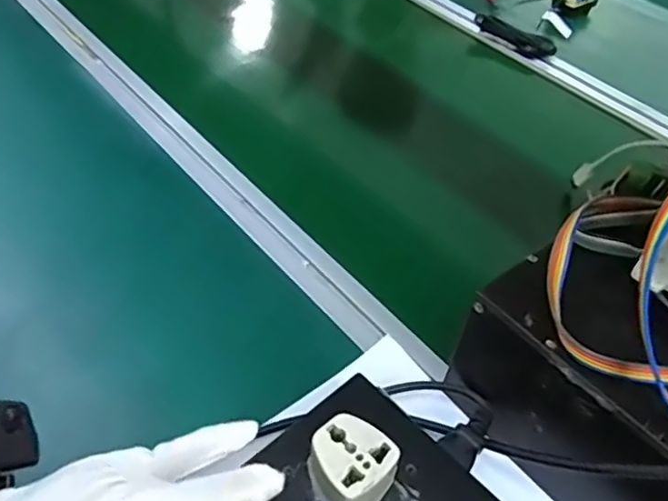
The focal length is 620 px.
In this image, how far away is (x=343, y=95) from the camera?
1.38 m

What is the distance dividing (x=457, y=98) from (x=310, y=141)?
350 mm

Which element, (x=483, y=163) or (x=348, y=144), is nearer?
(x=483, y=163)

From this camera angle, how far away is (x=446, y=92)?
1276mm

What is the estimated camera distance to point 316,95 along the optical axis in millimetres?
1417

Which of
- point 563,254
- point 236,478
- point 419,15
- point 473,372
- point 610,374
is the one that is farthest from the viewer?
point 419,15

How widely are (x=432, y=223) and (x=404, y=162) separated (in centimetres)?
14.5

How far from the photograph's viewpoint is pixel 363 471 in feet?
0.96

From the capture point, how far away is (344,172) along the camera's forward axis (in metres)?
1.37

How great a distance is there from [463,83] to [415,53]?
0.12 m

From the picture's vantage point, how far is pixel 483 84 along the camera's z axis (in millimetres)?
1231

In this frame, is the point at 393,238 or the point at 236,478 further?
the point at 393,238

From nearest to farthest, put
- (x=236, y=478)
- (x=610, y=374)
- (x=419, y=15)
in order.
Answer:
1. (x=236, y=478)
2. (x=610, y=374)
3. (x=419, y=15)

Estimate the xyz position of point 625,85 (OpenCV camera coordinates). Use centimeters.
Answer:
(43.9, -24.9, 92.3)

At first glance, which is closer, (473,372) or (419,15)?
(473,372)

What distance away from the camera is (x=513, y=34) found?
77.7 cm

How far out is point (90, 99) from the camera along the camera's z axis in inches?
25.47

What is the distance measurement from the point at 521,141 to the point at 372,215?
347 mm

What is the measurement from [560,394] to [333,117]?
1.13 meters

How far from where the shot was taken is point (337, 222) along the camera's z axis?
1.37 meters

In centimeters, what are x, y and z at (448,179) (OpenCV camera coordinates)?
(23.9, -14.8, 129.1)

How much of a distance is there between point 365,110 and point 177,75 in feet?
2.50

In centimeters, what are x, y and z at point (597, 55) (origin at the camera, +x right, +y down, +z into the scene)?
(39.7, -29.3, 92.6)
